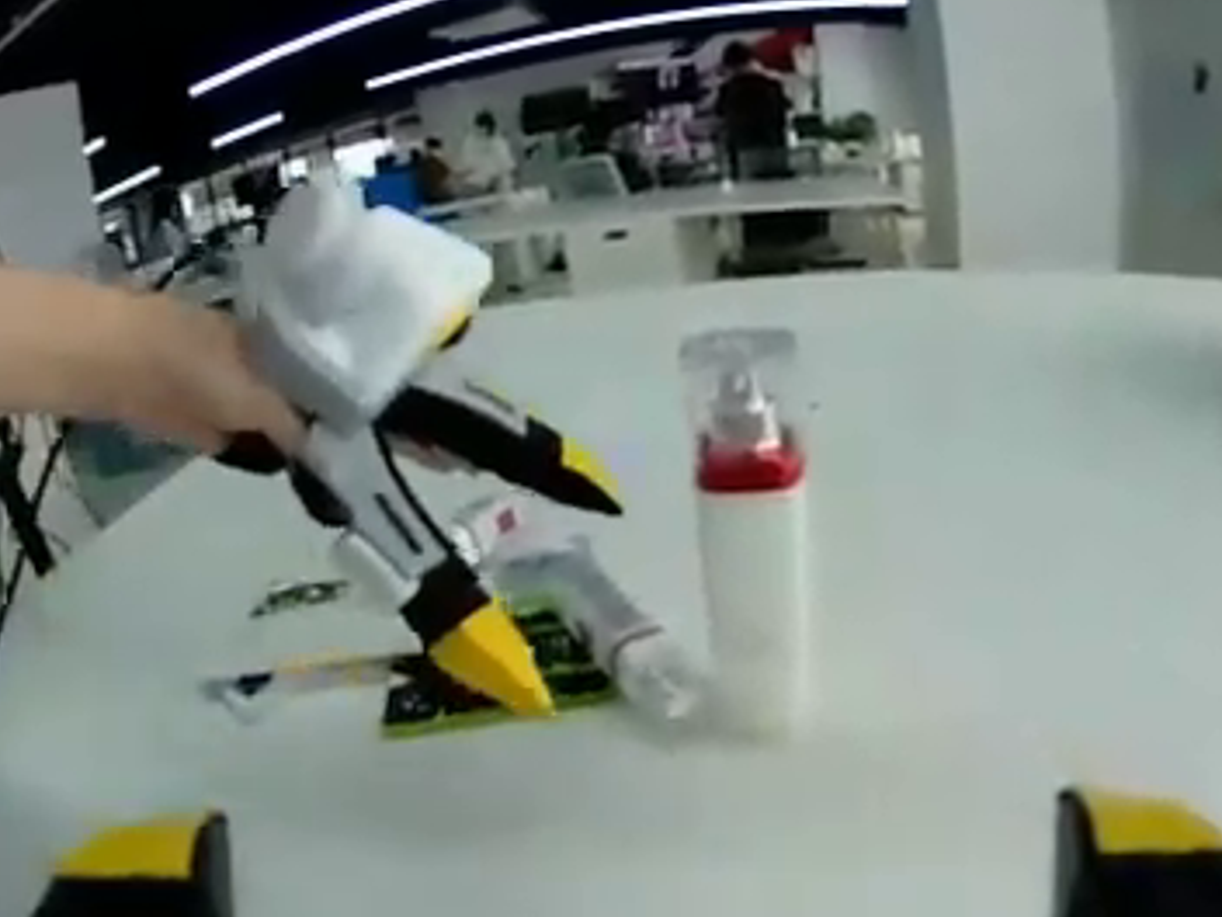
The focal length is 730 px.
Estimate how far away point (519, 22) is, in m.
4.99
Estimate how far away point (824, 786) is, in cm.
26.6
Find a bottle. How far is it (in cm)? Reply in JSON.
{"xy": [751, 460], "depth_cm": 24.4}
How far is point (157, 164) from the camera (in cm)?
456.7
